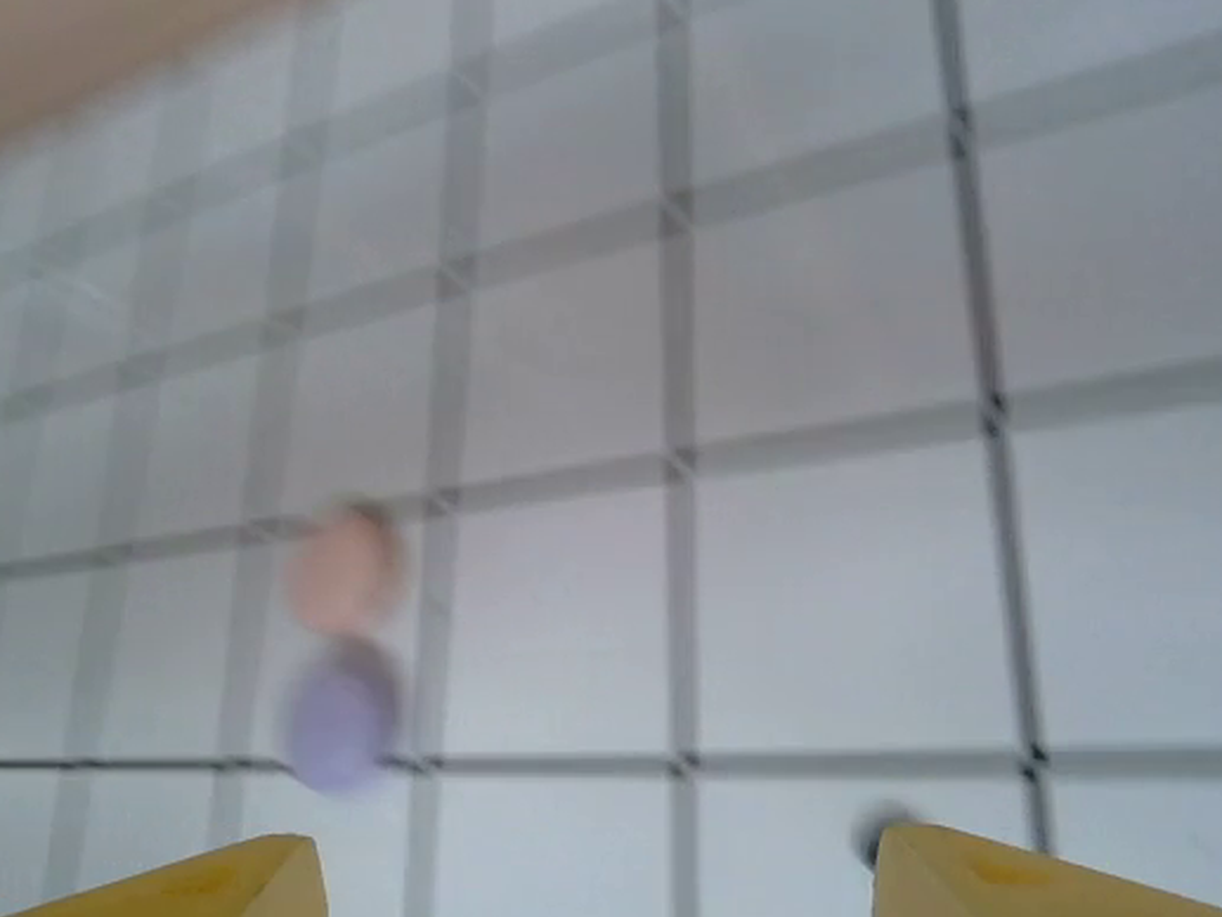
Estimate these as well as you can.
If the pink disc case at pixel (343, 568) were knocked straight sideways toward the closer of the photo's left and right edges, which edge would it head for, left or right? Left
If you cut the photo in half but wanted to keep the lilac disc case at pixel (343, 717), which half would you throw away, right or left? Right
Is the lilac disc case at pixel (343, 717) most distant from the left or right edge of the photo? Right
